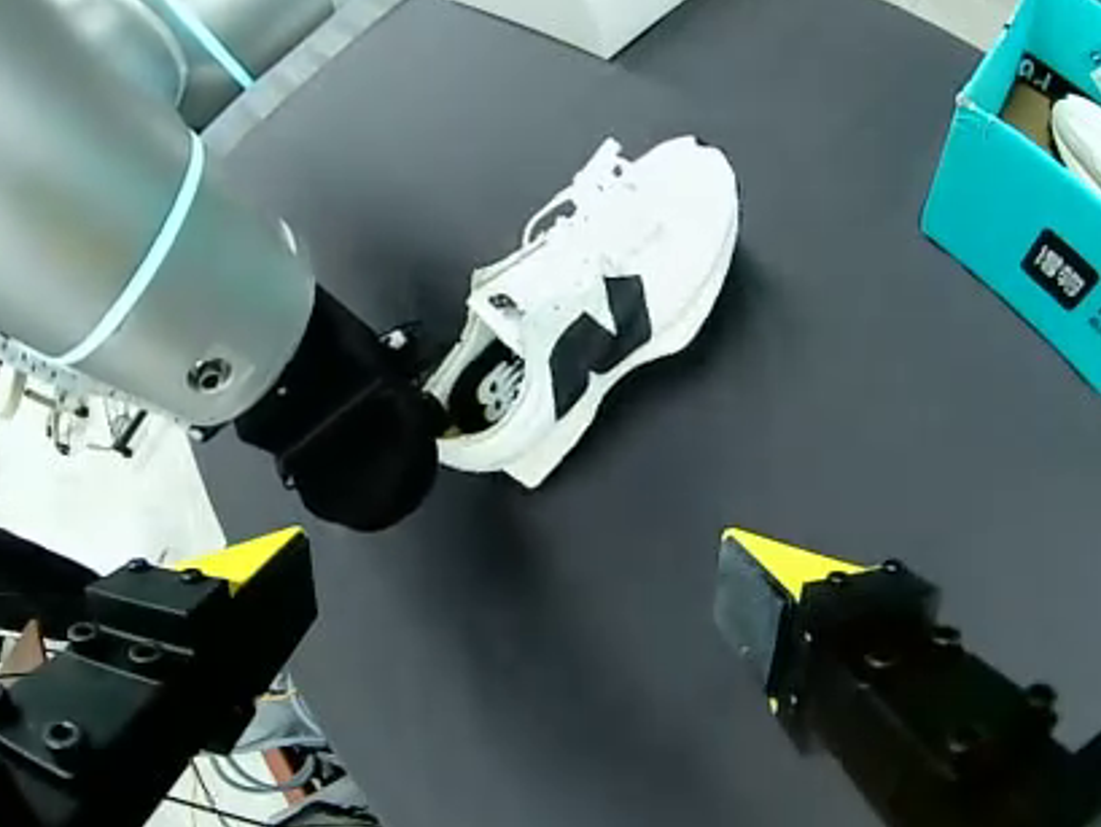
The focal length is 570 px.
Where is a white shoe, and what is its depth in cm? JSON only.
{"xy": [598, 300], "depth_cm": 35.7}
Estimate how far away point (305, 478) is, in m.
0.25
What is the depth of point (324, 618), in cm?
44.6
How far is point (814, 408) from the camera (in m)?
0.38
